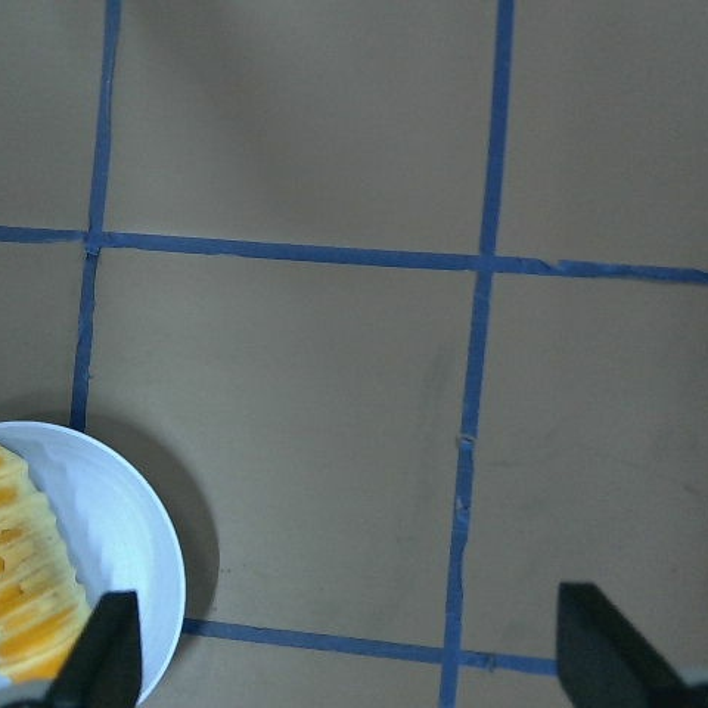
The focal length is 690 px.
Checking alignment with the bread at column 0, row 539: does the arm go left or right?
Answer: left
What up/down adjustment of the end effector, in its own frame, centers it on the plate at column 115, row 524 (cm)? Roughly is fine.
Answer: down 8
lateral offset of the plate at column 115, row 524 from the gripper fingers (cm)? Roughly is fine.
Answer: left 12
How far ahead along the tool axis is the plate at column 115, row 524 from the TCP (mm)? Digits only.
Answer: 265
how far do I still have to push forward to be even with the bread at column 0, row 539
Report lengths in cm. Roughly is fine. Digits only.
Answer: 23
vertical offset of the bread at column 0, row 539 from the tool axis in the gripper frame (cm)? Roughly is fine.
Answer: down 8
